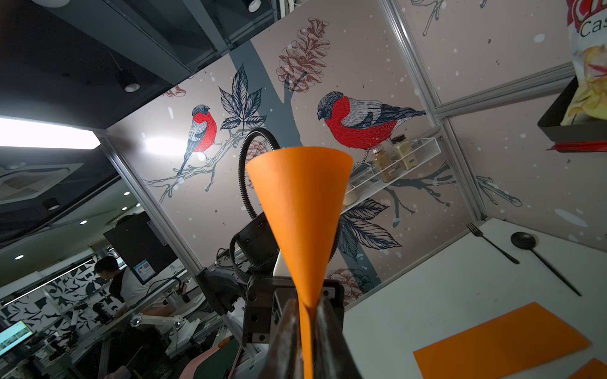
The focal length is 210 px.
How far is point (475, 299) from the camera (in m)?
0.565
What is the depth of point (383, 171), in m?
0.695
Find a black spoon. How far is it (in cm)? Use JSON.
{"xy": [521, 238], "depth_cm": 61.8}
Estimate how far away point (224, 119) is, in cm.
74.4
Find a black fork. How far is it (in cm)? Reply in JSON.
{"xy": [473, 228], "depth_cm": 76.9}
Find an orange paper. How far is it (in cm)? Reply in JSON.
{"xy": [528, 337], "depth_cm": 44.2}
